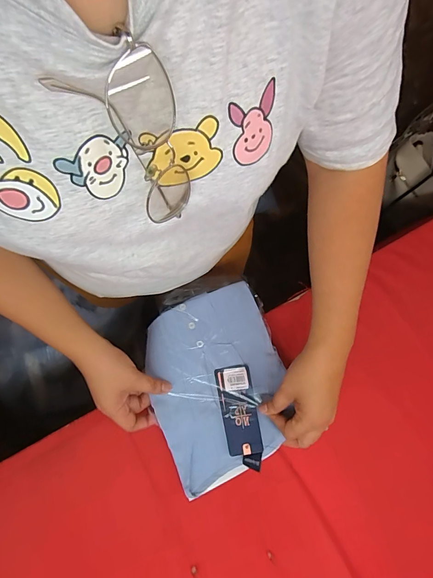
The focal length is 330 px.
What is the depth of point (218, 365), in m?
0.477
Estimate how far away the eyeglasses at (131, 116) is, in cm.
23.4
